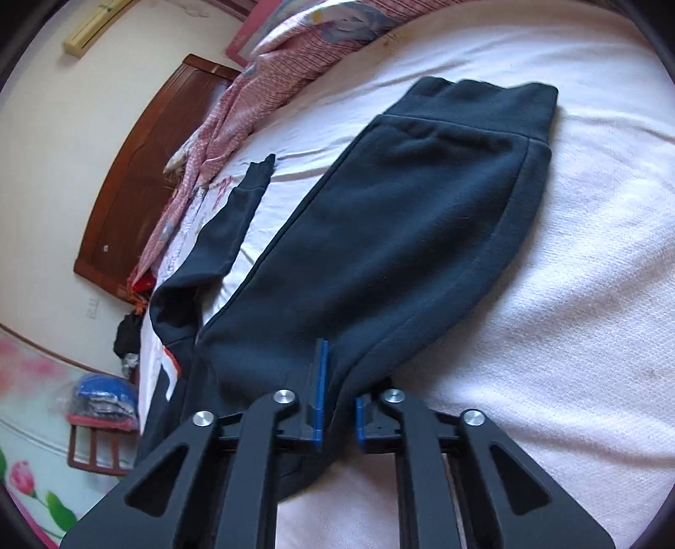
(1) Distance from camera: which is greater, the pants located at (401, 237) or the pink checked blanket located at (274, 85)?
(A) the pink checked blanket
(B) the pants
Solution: (A) the pink checked blanket
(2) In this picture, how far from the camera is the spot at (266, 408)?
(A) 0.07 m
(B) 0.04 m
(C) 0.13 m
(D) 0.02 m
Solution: (A) 0.07 m
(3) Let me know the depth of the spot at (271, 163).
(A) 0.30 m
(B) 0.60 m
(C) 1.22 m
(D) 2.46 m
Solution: (A) 0.30 m
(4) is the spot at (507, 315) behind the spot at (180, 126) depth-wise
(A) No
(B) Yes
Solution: (A) No
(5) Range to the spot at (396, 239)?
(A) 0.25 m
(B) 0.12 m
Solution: (B) 0.12 m
